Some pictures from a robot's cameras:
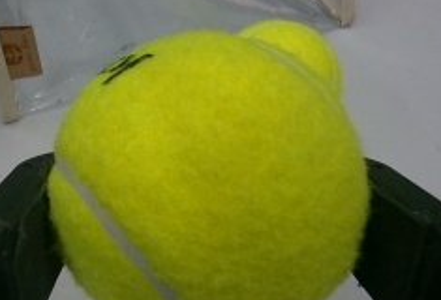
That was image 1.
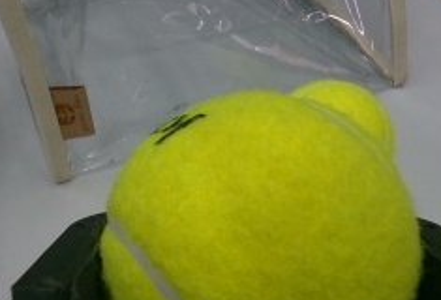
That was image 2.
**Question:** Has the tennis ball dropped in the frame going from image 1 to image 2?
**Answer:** yes

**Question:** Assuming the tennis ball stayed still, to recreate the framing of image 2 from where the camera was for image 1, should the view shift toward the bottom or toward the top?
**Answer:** toward the top

